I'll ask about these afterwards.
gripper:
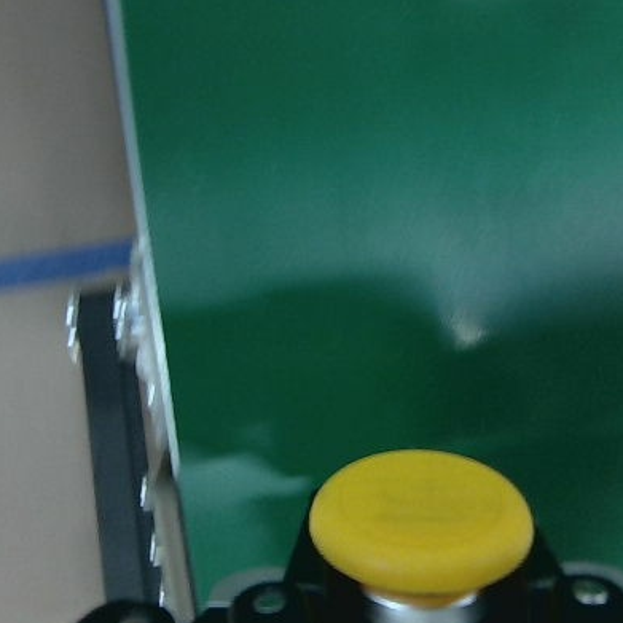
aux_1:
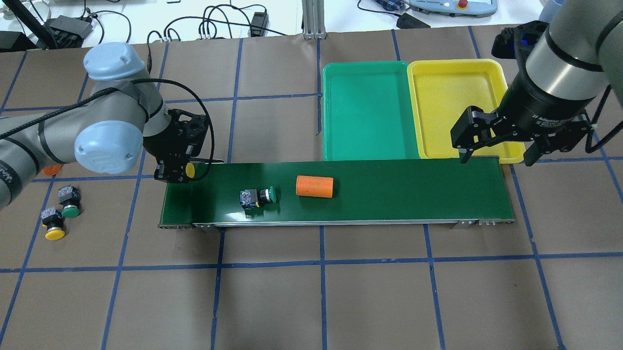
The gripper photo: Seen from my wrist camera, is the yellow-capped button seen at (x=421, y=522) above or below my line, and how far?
Up by 1.2 cm
